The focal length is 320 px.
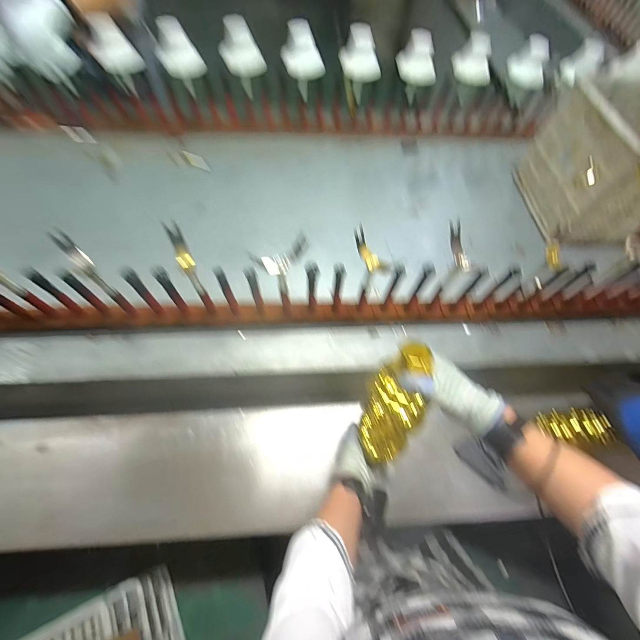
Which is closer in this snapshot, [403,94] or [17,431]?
[17,431]

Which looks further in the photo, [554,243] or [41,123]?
[41,123]

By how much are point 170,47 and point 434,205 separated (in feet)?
2.568

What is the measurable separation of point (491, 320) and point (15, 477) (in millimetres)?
1094

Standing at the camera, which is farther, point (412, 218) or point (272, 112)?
point (272, 112)

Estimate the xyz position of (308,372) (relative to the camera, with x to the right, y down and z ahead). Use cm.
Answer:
(-2.2, 10.5, 63.5)

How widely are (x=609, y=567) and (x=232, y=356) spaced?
0.592m

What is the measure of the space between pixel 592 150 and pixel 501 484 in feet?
2.377

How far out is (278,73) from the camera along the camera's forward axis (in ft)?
2.858

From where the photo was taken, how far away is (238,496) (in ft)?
2.239

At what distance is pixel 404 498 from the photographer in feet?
2.287

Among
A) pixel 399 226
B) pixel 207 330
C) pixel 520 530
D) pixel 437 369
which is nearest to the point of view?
pixel 437 369

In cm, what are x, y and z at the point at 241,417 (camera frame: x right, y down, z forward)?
(-18.6, 23.1, 74.8)

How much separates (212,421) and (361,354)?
381mm

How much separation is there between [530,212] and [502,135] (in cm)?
31.8

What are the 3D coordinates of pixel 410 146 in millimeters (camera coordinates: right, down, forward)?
(280, -537, 978)

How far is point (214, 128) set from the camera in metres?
0.955

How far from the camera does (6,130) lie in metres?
0.942

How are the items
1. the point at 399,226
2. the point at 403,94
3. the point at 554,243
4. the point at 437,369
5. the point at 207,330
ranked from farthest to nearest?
the point at 403,94, the point at 399,226, the point at 207,330, the point at 554,243, the point at 437,369

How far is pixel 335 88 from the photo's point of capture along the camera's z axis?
34.98 inches

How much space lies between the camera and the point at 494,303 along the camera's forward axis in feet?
2.256

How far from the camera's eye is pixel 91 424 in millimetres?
737

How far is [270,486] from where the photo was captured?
694mm
